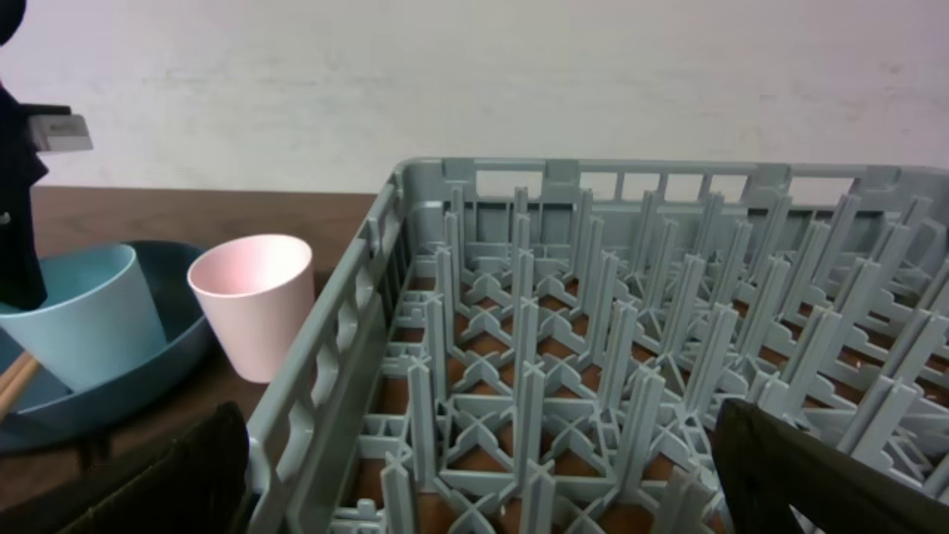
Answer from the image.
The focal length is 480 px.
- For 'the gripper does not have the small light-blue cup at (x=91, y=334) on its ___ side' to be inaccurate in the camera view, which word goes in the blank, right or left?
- left
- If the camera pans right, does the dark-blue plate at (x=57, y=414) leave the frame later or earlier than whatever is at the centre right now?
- earlier
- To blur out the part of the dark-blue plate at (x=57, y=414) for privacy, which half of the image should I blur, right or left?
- left
